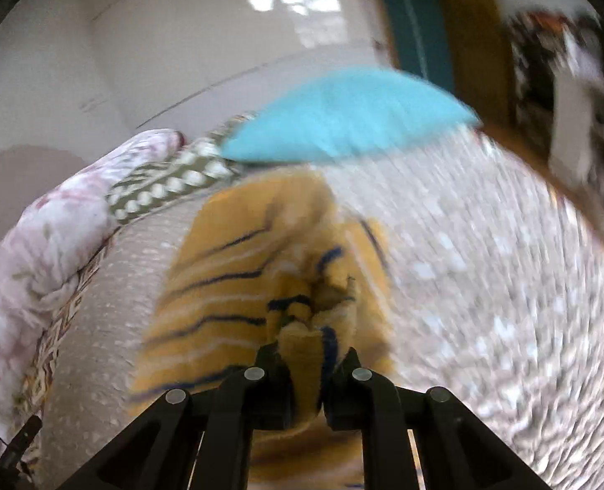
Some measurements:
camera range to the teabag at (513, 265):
Not visible
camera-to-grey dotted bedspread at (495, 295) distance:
17.0 cm
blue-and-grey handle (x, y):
Not in frame
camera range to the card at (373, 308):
No card in view
